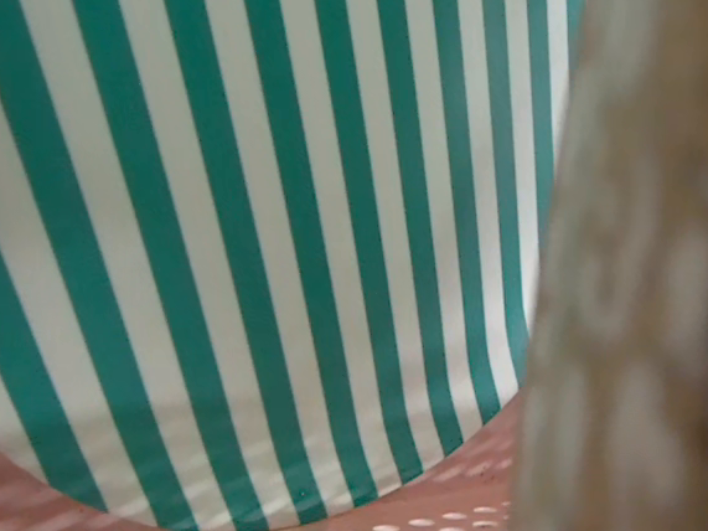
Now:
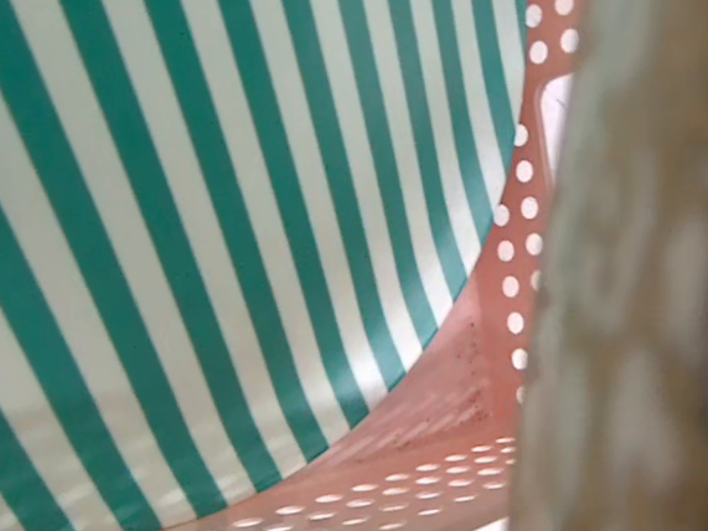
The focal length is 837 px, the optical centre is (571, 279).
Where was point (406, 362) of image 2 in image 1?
[501, 392]
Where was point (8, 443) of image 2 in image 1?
[150, 433]
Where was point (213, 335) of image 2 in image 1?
[336, 353]
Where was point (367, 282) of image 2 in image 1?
[475, 299]
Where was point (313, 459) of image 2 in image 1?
[408, 480]
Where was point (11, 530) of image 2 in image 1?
[142, 514]
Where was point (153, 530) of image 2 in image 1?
[261, 530]
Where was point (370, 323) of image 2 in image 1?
[472, 342]
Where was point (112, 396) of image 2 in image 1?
[242, 399]
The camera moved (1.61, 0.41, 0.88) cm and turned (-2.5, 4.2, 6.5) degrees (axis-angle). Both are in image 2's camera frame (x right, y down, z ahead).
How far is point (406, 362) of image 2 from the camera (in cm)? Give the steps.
In image 1: (501, 392)
Lens distortion: small
Without the rotation = (501, 392) rotated by (2.5, -4.2, -6.5) degrees = (451, 367)
Parallax in x = 451 − 406 = 45 px
Pixels from centre = 451 − 571 = -120 px
Depth = (focal length × move right − pixels from centre × move ahead) / parallax = (837 × 1.61 − (-120) × 0.88) / 45 = (1347.57 − (-105.6)) / 45 = 1453.17 / 45 = 32.3 cm
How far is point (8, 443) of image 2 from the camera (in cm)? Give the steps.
In image 1: (150, 433)
Lens distortion: small, but non-square pixels can throw off triangulation
Depth ≈ 21.1 cm
